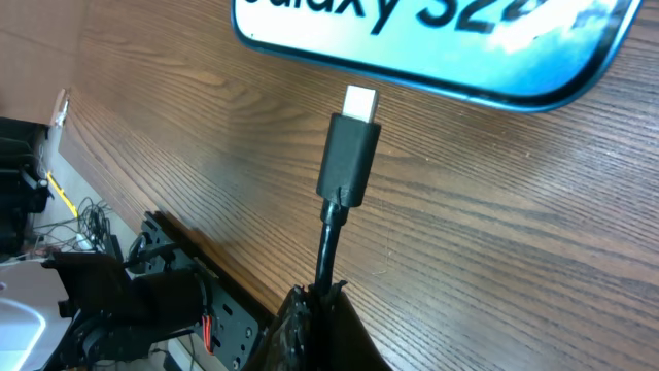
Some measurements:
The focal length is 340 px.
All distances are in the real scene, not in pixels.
distance from the spot at pixel 308,267 to the spot at pixel 251,205 is roughly 9.9 cm
A straight line from the spot at pixel 97,212 to the spot at pixel 161,59 would be 259.8 cm long.
Of the spot at pixel 174,237 and the spot at pixel 97,212, the one farther from the camera is the spot at pixel 97,212.
From the lens, the spot at pixel 308,267 is about 32.4 cm away.
